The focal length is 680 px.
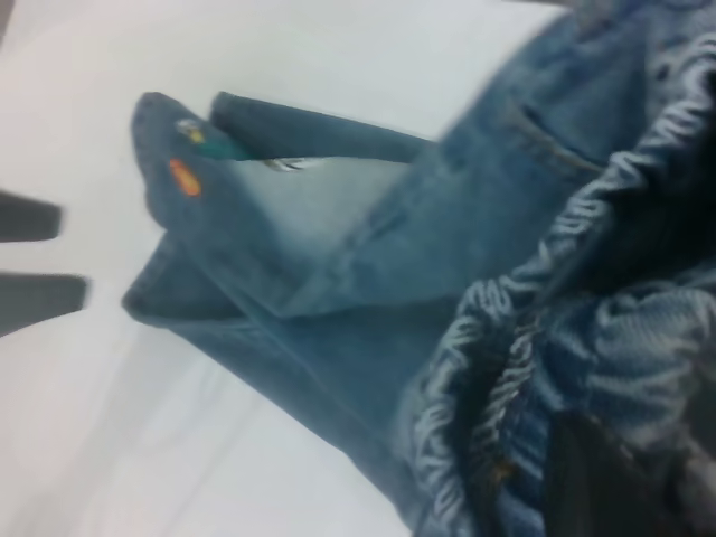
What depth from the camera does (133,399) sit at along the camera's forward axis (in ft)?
1.66

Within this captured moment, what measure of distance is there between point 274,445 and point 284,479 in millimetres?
21

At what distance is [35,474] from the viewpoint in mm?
580

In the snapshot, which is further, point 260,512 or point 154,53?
point 154,53

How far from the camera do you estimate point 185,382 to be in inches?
18.47

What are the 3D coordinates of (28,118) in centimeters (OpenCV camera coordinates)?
(-34.3, -16.6, 72.8)

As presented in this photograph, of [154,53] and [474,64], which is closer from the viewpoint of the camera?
[474,64]

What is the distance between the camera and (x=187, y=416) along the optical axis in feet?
1.51

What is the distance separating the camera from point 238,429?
1.388 feet

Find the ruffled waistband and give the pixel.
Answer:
(491, 358)

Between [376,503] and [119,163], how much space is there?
1.258 ft

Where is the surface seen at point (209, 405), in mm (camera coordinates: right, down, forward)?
(-93, 86, 447)

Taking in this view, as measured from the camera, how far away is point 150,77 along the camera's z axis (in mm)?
580

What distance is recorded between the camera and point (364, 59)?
1.373 ft

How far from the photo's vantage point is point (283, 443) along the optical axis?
1.295ft

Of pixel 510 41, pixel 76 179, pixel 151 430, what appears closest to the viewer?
pixel 510 41

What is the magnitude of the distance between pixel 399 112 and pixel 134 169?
0.27 metres

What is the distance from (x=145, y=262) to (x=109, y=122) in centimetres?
16.1
